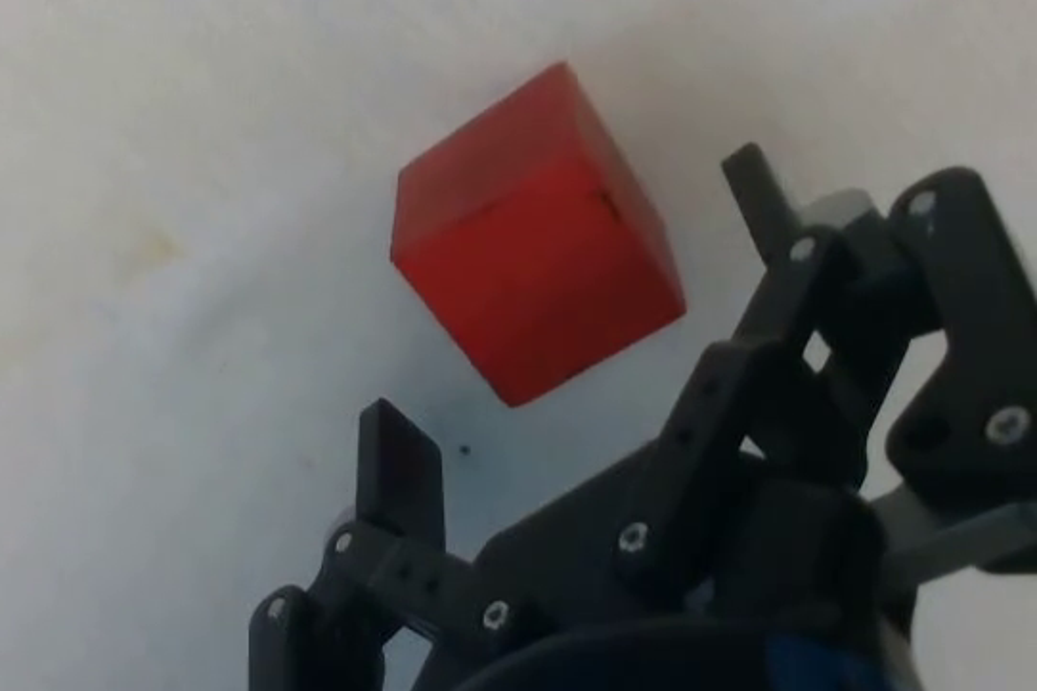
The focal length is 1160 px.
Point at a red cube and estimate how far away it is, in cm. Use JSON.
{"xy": [529, 240], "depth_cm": 25.0}
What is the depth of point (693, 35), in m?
0.275
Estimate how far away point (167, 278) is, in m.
0.315
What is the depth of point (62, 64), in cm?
28.2
